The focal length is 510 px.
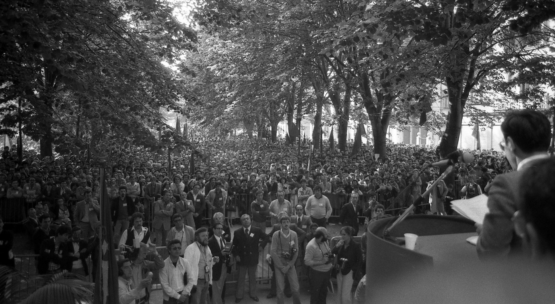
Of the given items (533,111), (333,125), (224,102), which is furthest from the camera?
(333,125)

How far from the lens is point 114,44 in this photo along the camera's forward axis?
12.0 meters

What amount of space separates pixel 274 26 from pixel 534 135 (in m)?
21.6

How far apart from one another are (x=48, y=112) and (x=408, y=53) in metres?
8.18

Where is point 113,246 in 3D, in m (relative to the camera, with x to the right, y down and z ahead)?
(-2.06, 1.19, 6.45)

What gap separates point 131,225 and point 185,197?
3849 mm

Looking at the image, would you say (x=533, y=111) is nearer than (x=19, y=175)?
Yes

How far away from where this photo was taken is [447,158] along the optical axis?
8.00 feet

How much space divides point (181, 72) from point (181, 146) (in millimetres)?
2920

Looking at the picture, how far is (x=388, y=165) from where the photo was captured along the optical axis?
25766 millimetres

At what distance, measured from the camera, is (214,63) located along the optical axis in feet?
91.2

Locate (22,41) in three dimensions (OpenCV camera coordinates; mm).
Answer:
(-4399, -1907, 8867)

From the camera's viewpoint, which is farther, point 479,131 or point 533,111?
point 479,131

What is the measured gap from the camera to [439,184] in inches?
517

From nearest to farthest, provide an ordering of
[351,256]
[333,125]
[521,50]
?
[351,256] → [521,50] → [333,125]

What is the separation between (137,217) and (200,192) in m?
4.73

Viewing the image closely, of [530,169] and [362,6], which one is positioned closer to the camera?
[530,169]

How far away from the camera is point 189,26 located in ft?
43.0

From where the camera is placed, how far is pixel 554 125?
346 inches

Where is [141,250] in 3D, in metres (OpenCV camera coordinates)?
(-2.13, 1.55, 8.05)

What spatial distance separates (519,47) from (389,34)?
9.31 m

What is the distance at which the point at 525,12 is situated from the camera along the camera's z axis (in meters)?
9.74

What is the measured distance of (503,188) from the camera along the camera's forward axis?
1698 mm
